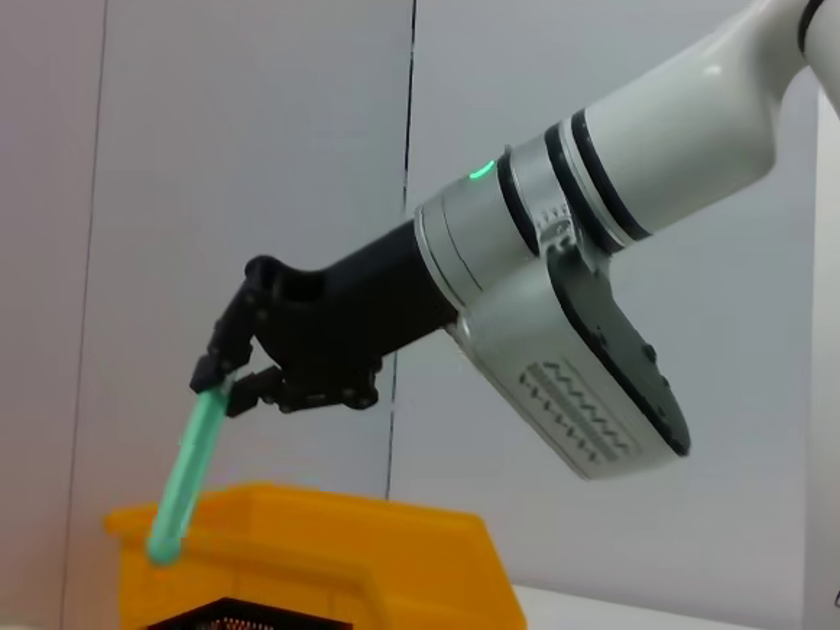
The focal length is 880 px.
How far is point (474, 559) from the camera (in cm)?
55.3
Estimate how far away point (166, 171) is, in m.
0.625
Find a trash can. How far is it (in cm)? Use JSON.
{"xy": [314, 558], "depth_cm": 45.6}
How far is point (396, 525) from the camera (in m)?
0.576
